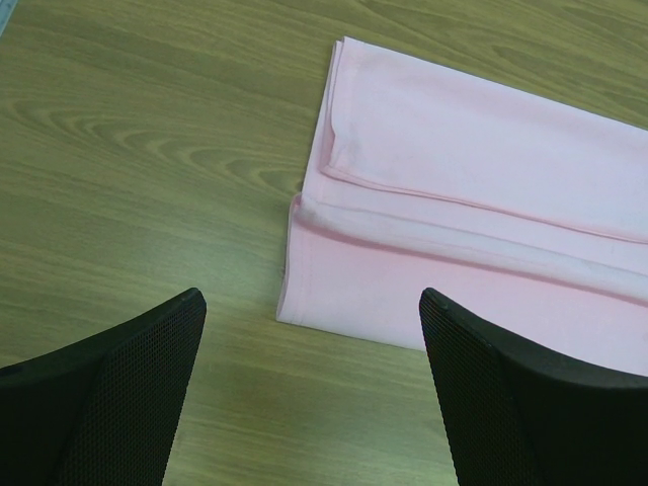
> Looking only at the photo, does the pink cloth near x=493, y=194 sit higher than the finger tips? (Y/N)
Y
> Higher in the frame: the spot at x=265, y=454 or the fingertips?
the fingertips
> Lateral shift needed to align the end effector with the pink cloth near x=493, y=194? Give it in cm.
14.1 centimetres to the right
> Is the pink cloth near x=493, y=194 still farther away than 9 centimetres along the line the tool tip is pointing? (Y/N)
Y
